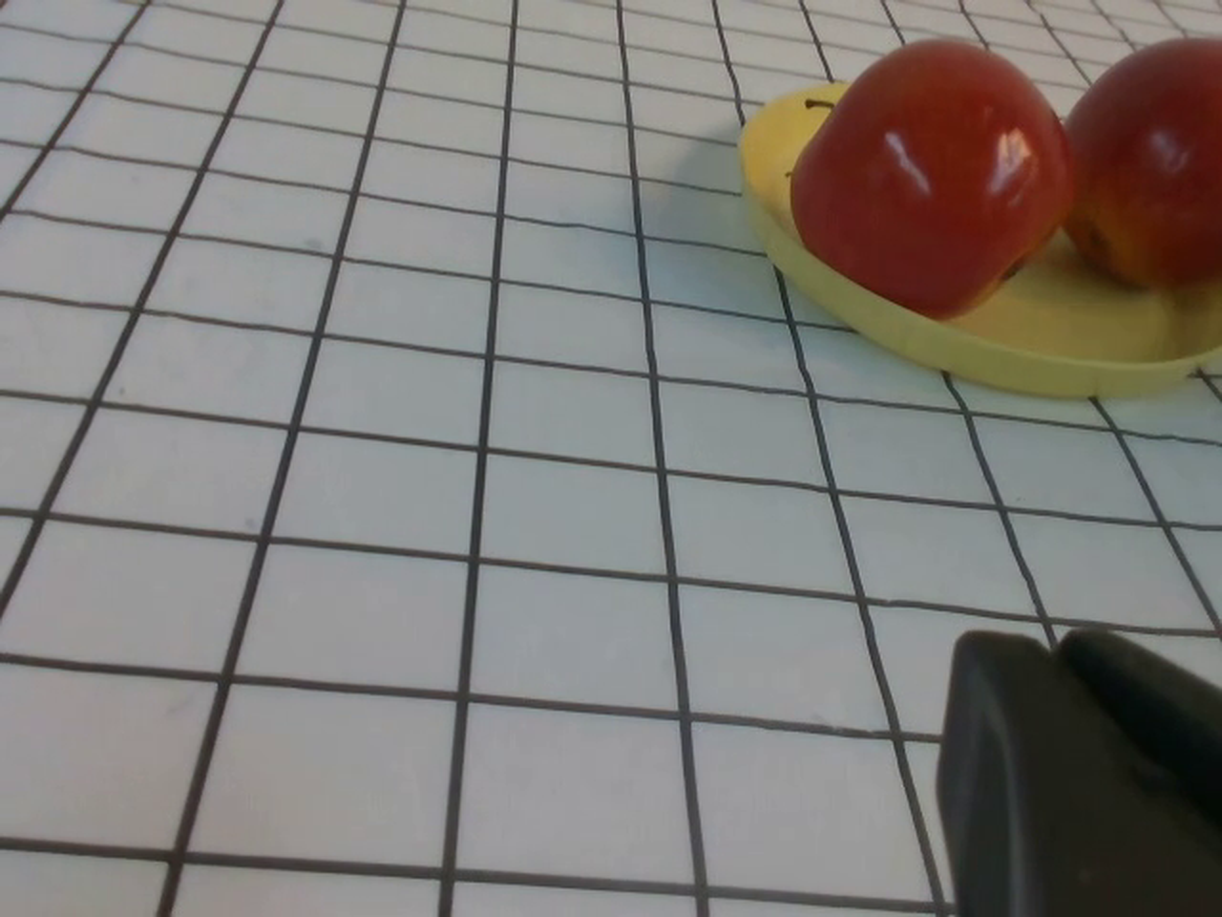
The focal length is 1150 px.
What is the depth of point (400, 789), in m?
0.224
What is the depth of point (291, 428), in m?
0.293
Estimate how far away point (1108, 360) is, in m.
0.380
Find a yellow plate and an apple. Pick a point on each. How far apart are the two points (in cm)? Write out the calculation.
Yellow plate: pixel (1066, 333), depth ≈ 38.9 cm
Apple: pixel (930, 180), depth ≈ 33.0 cm
Difference across the image ≈ 7.2 cm
Depth difference = 38.9 - 33.0 = 5.9 cm
Distance = √(difference across the image² + depth difference²) = √(7.2² + 5.9²) = 9.3 cm
